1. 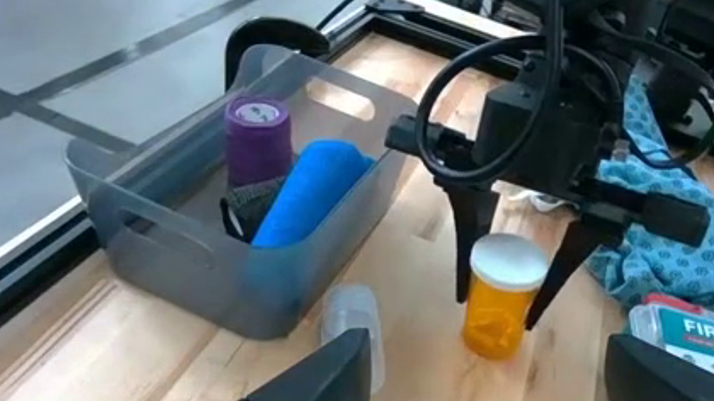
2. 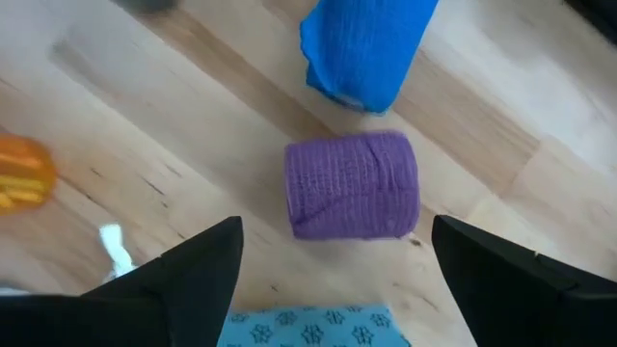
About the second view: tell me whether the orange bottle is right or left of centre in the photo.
left
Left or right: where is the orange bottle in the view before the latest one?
right
